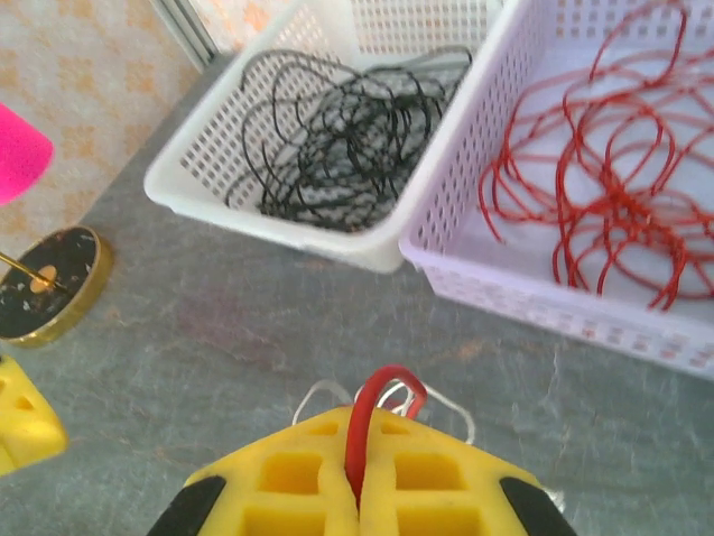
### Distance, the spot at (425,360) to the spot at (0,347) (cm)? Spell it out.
fifty centimetres

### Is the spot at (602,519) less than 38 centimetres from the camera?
yes

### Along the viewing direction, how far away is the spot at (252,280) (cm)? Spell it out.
forty-three centimetres

